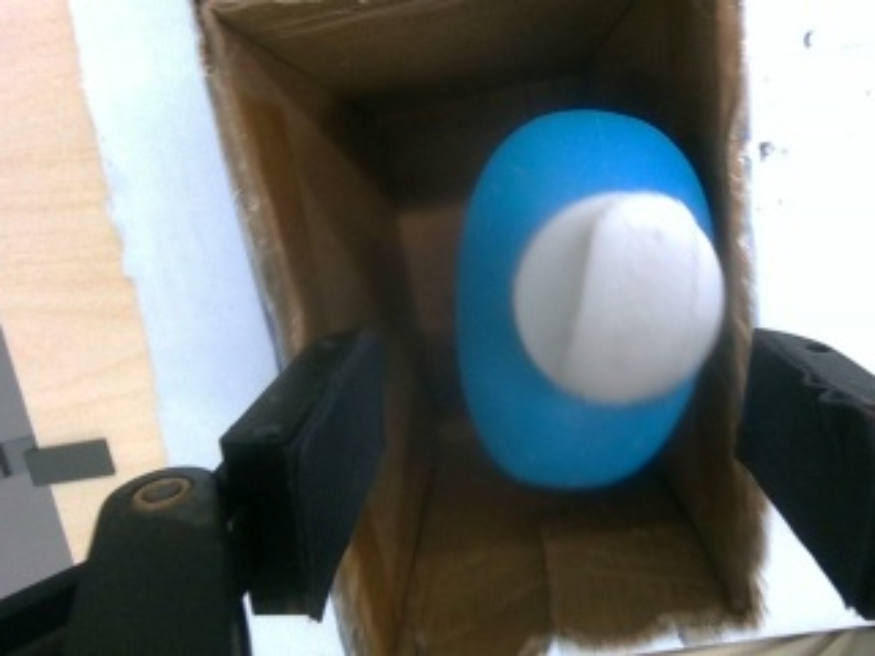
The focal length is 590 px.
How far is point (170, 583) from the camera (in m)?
0.053
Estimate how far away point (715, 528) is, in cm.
15.0
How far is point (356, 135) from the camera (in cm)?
21.2
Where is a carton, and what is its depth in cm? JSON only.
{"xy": [395, 61], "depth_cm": 16.8}
